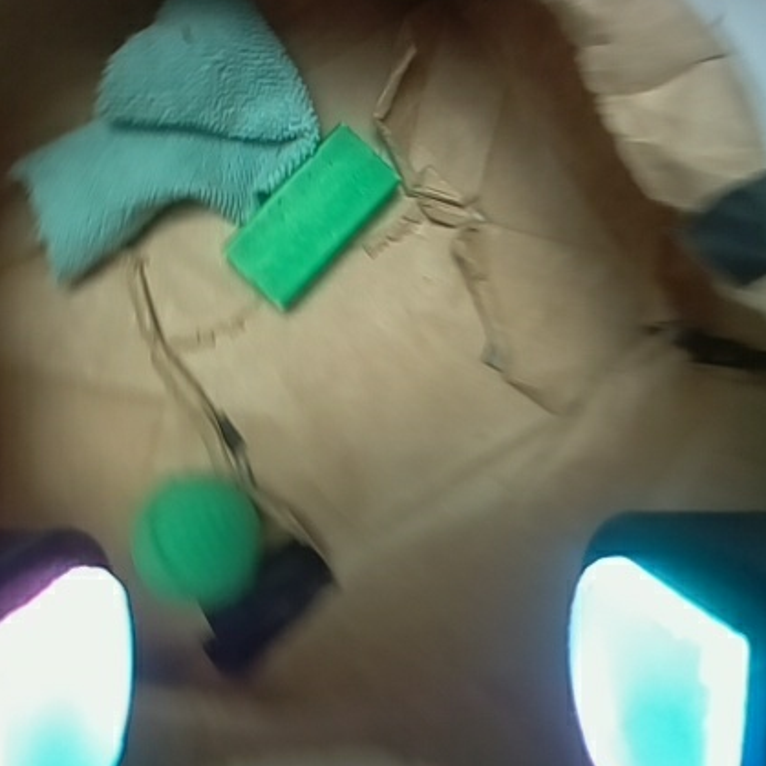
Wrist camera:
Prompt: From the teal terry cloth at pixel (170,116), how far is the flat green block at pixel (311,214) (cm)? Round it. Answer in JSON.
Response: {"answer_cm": 5}

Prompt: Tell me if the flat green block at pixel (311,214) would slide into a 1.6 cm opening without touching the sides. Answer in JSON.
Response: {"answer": false}

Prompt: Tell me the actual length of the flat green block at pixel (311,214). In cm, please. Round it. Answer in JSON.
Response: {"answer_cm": 6}

